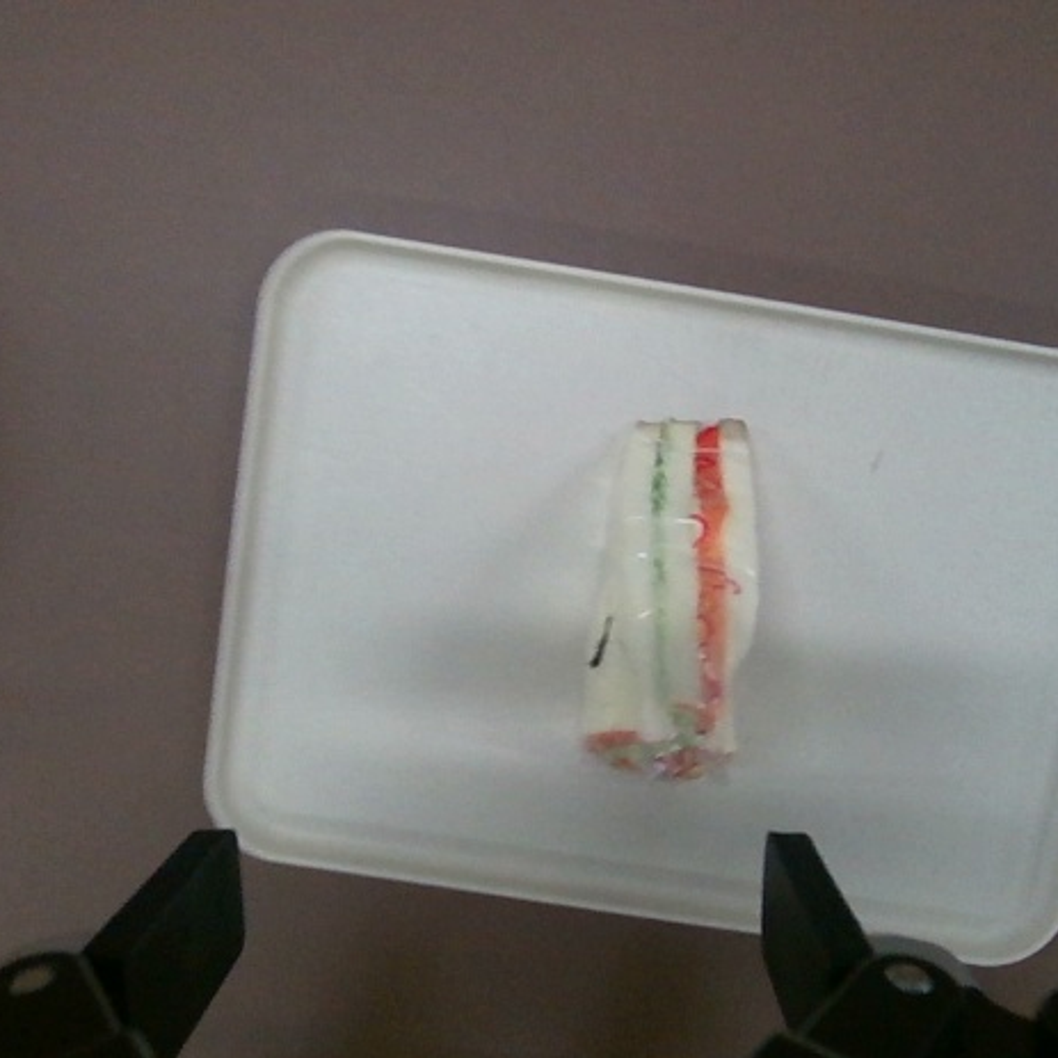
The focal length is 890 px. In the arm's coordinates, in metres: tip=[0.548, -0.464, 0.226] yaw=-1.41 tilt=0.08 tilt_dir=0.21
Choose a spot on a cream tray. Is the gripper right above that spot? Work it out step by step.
Cream tray: pixel (410, 455)
Going straight down, the gripper lands at: (546, 642)
Gap right in the image ≈ -0.055 m
Gap up in the image ≈ 0.080 m
Image right, in the arm's axes = (cos(yaw), sin(yaw)) = (cos(-1.41), sin(-1.41)) = (0.160, -0.987)
Image up, in the arm's axes = (-sin(yaw), cos(yaw)) = (0.987, 0.160)
Move = gap right × image right + gap up × image up = -0.055 × (0.160, -0.987) + 0.080 × (0.987, 0.160) = (0.070, 0.067) m
Target = tip + move = (0.548, -0.464) + (0.070, 0.067) = (0.618, -0.397) m
Distance to move = √(0.070² + 0.067²) = 0.097 m
Lined up (within 0.02 m)? 0.097 ≥ 0.02, so no
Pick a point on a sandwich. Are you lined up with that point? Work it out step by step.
Sandwich: pixel (672, 602)
Going straight down, the gripper lands at: (546, 642)
Gap right in the image ≈ 0.050 m
Gap up in the image ≈ 0.021 m
Image right, in the arm's axes = (cos(yaw), sin(yaw)) = (cos(-1.41), sin(-1.41)) = (0.160, -0.987)
Image up, in the arm's axes = (-sin(yaw), cos(yaw)) = (0.987, 0.160)
Move = gap right × image right + gap up × image up = 0.050 × (0.160, -0.987) + 0.021 × (0.987, 0.160) = (0.029, -0.046) m
Target = tip + move = (0.548, -0.464) + (0.029, -0.046) = (0.577, -0.510) m
Distance to move = √(0.029² + (-0.046)²) = 0.054 m
Lined up (within 0.02 m)? 0.054 ≥ 0.02, so no
